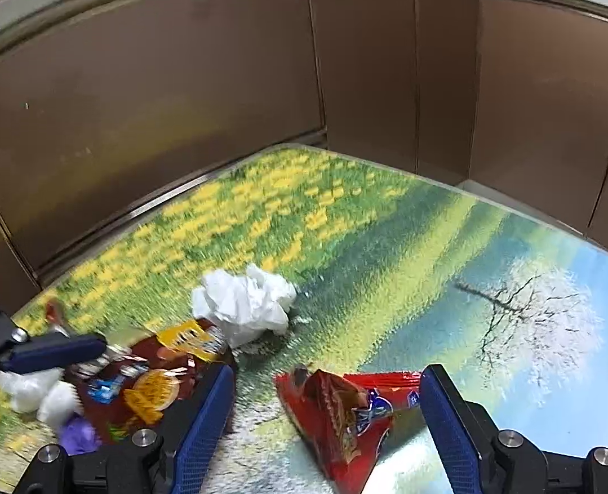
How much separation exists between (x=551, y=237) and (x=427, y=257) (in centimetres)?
12.9

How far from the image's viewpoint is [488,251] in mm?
259

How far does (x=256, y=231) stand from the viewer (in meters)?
0.329

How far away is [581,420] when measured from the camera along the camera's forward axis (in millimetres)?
135

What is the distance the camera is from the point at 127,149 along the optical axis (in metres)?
0.437

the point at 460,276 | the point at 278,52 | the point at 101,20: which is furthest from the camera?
the point at 278,52

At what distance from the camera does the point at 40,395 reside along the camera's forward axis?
182 millimetres

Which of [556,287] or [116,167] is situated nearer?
[556,287]

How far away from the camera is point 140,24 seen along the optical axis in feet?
1.174

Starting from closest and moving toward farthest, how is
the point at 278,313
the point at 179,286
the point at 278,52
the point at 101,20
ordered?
the point at 278,313 < the point at 179,286 < the point at 101,20 < the point at 278,52

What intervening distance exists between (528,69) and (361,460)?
1016mm

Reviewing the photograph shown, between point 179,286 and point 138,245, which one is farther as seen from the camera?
point 138,245

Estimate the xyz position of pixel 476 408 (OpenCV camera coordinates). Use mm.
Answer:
(50, 46, 83)

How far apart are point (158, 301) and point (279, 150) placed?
11.41 inches

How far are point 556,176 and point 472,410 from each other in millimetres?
1016

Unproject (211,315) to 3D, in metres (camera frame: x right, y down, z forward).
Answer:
(-0.057, 0.041, 0.206)

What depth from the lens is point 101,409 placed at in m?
0.136

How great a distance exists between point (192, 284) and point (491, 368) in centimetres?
23.5

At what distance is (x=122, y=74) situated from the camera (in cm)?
38.0

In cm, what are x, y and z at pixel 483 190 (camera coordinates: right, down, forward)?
(59.5, -20.0, 104.6)

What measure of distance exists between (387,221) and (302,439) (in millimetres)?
207

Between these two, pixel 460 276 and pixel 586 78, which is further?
pixel 586 78

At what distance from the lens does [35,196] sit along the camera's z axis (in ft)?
1.217
